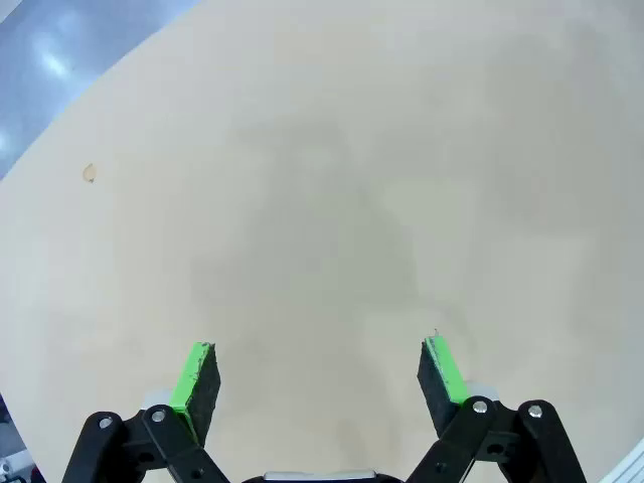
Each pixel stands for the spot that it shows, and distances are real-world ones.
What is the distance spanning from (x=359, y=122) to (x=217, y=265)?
0.15m

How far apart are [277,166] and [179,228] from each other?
0.09 meters

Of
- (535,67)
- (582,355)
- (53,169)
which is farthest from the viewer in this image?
(53,169)

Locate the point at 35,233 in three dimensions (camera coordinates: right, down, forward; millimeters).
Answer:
(-289, -13, 289)

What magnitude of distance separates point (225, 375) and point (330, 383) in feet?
0.26

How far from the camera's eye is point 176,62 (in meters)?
0.29

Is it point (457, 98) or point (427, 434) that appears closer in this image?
point (427, 434)

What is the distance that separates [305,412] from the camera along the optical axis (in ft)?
0.81

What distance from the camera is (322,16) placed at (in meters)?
0.28

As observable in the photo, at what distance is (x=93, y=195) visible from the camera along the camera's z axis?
28.5cm

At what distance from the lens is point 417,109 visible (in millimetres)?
264

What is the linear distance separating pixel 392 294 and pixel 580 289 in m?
0.15

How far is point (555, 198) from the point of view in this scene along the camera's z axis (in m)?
0.24

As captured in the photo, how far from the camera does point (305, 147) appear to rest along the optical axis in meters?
0.27

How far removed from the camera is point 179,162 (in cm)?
27.8

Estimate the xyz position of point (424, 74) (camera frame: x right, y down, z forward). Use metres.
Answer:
(0.083, -0.140, 0.267)

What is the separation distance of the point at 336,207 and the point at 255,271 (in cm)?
7.4

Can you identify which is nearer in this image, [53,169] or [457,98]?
[457,98]

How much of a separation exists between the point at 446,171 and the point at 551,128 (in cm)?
10.8

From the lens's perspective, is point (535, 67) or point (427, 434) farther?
point (535, 67)

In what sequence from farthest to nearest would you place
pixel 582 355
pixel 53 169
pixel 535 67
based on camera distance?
pixel 53 169
pixel 535 67
pixel 582 355

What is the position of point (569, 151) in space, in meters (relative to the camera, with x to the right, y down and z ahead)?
(0.205, -0.079, 0.247)

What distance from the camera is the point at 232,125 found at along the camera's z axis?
277mm
